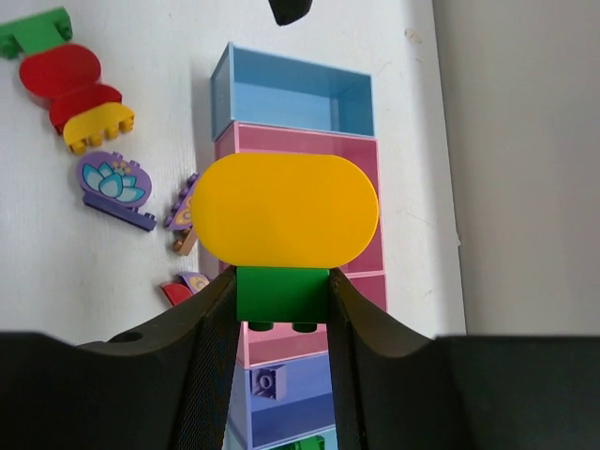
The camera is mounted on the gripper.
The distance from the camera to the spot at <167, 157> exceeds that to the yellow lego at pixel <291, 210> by 0.256 m.
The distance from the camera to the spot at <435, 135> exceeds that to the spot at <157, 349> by 0.493 m.
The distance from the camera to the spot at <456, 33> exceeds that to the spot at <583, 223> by 0.129 m.
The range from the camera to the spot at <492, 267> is 0.531 m.
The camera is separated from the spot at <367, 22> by 0.510 m.
